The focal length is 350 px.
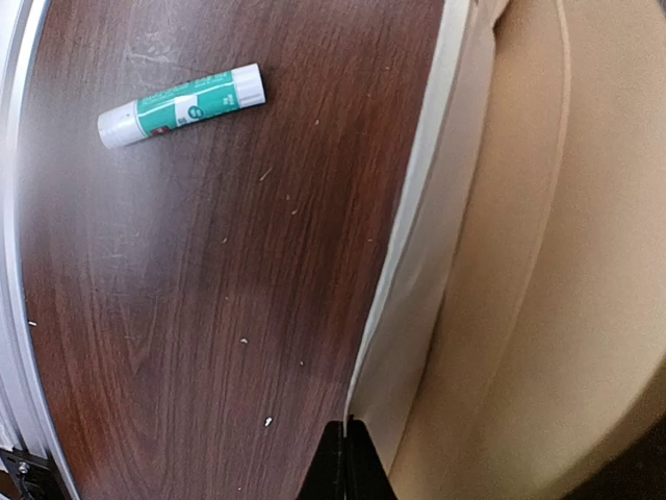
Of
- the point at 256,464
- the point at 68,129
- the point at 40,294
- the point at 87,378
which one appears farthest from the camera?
the point at 256,464

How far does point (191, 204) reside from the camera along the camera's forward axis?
174 millimetres

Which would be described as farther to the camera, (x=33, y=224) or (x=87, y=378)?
(x=87, y=378)

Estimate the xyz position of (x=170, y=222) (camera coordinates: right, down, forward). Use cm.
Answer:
(-9.0, -1.4, 17.5)

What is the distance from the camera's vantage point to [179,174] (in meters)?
0.168

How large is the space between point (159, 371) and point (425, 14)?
27.2 cm

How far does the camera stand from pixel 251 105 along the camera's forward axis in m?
0.164

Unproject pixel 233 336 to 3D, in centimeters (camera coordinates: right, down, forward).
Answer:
(-6.4, 5.5, 20.6)

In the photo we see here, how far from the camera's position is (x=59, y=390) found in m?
0.194

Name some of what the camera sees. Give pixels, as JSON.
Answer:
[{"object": "tan envelope", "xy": [562, 261]}, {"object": "letter", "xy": [421, 302]}]

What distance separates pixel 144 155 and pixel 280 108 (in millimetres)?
75

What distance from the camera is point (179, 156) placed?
16.5 centimetres

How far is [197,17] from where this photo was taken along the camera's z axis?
0.142 m

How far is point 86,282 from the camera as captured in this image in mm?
175

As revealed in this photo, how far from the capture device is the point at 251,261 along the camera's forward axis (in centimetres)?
19.2

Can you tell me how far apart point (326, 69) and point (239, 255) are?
0.359 ft

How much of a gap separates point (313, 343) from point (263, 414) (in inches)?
2.84

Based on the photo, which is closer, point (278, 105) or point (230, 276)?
point (278, 105)
